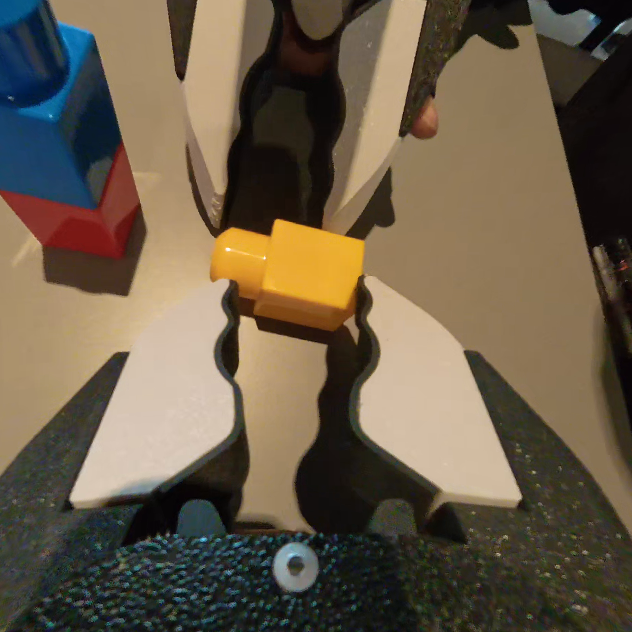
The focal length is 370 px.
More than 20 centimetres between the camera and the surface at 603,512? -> No
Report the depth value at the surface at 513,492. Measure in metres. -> Close to 0.065 metres.
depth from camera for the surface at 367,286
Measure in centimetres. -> Close to 12.2 centimetres.
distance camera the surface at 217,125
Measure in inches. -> Somewhere near 5.4 inches.
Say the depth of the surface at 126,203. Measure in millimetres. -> 146 millimetres, roughly.
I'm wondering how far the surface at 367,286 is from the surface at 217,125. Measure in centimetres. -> 8.3 centimetres
